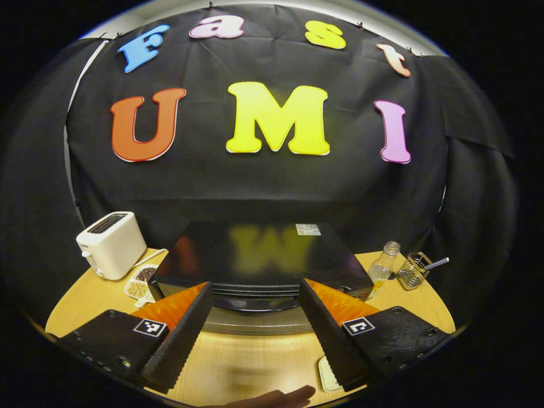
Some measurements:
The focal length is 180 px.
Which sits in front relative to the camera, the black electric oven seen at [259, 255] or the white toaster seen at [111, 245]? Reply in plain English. Looking at the black electric oven seen at [259, 255] and the white toaster seen at [111, 245], the camera sits closer to the black electric oven.
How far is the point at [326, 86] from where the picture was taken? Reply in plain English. Along the camera's viewing axis, the point at [326, 86] is 479 millimeters out.
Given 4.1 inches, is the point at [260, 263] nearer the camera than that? no
